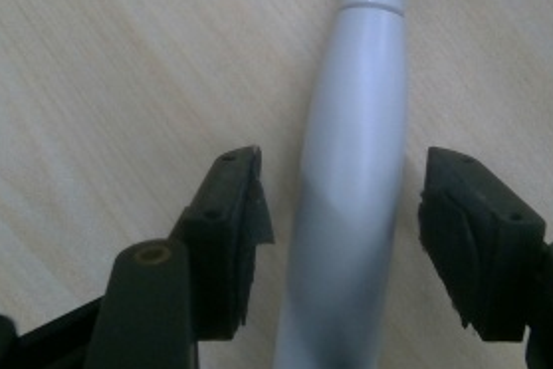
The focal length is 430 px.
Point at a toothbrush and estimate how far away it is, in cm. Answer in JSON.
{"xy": [351, 165], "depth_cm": 8.5}
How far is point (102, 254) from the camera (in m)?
0.119
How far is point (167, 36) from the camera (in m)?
0.117
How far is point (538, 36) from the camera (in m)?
0.118
